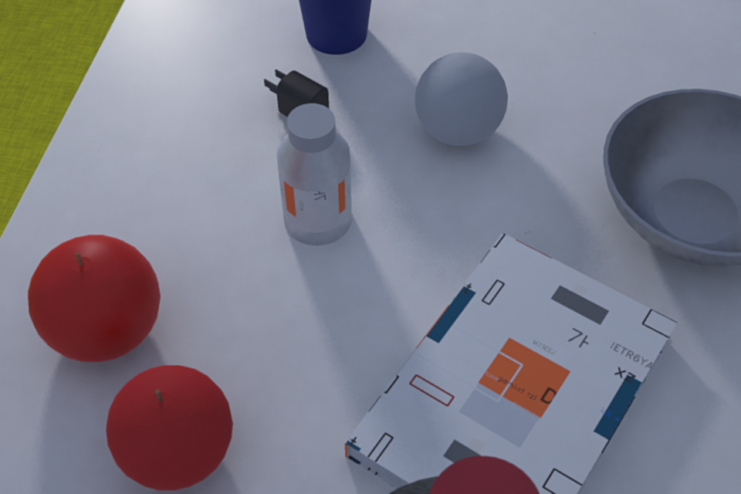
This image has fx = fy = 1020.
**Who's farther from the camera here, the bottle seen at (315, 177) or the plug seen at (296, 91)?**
the plug

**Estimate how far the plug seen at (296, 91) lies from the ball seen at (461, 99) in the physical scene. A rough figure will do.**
12 cm

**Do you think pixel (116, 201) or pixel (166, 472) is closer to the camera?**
pixel (166, 472)

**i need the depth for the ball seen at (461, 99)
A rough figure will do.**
70 cm

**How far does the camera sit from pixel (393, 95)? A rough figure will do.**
78 cm

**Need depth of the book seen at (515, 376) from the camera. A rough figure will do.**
61 cm

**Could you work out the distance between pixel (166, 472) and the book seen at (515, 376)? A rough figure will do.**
21 cm

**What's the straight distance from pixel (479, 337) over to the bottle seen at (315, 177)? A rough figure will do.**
14 cm

